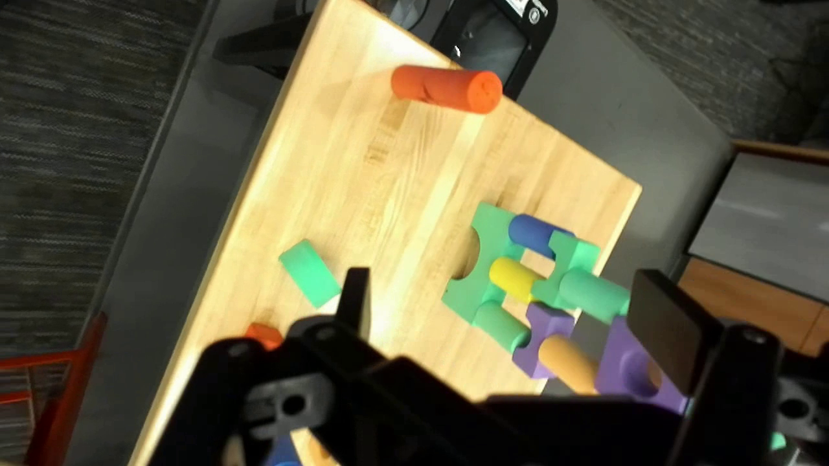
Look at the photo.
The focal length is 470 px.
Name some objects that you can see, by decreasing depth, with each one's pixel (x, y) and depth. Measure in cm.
1. black electronic device: [506, 38], 119.5 cm
2. green cylinder block: [509, 331], 55.4 cm
3. light orange cylinder block: [517, 280], 55.2 cm
4. green rectangular block: [306, 267], 51.4 cm
5. purple block: [545, 321], 50.9 cm
6. light orange cylinder block: [578, 371], 46.0 cm
7. green cylinder block: [603, 299], 44.5 cm
8. purple block: [623, 367], 41.2 cm

